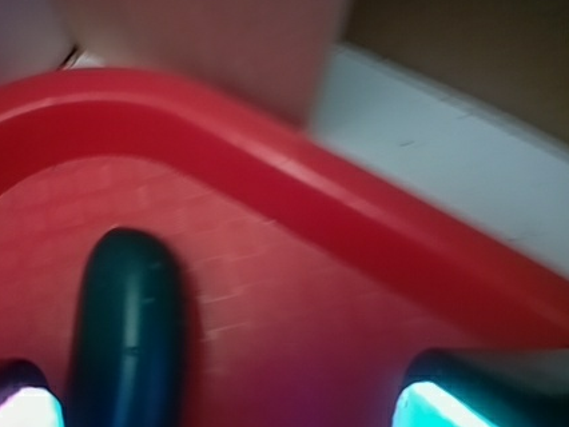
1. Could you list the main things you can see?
Red tray, dark green elongated object, gripper fingertips
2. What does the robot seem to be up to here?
It seems to be reaching toward a dark green, rounded object, perhaps to pick it up.
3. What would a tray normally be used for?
Holding or carrying things
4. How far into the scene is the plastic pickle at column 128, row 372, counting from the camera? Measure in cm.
8.9cm
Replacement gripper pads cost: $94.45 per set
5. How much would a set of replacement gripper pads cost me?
A set of replacement gripper pads costs $94.45.
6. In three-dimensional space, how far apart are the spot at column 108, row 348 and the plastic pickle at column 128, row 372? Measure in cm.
0.7cm
